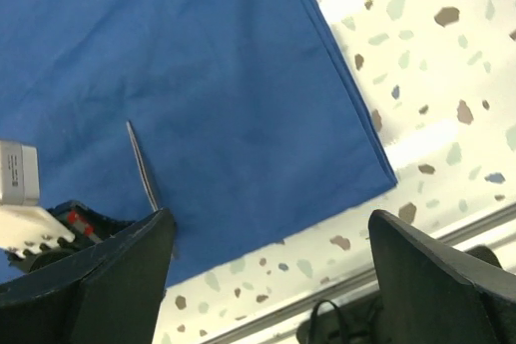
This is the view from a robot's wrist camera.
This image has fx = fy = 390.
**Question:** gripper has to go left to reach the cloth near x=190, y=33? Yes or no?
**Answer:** Yes.

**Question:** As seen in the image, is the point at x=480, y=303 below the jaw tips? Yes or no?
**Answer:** Yes.

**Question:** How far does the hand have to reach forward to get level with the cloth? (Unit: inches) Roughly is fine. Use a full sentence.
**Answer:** Looking down the gripper's axis, the fingertips are behind the cloth by 9 inches.

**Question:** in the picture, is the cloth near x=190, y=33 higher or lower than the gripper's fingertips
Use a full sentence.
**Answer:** The cloth near x=190, y=33 is higher in the picture.

